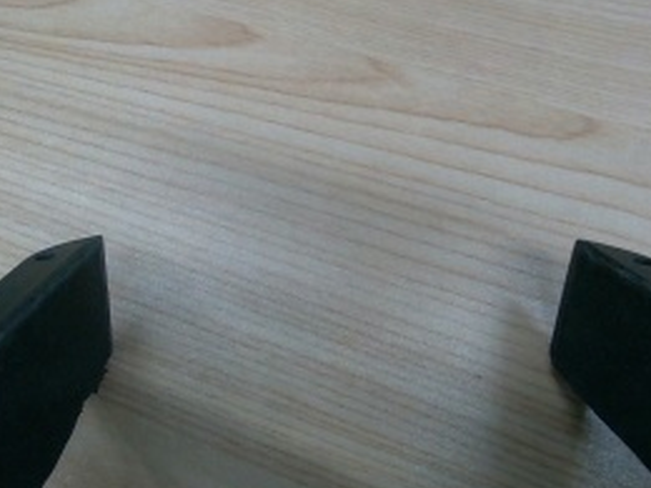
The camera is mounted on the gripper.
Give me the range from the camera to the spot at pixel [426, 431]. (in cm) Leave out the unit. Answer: 9.5
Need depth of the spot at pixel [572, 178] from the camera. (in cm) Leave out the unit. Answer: 12.2
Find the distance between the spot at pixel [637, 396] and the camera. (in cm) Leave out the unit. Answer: 7.6
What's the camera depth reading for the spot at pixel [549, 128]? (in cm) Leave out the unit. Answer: 12.8
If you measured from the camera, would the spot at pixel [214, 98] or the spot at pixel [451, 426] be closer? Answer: spot at pixel [451, 426]
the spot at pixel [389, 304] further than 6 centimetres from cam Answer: yes
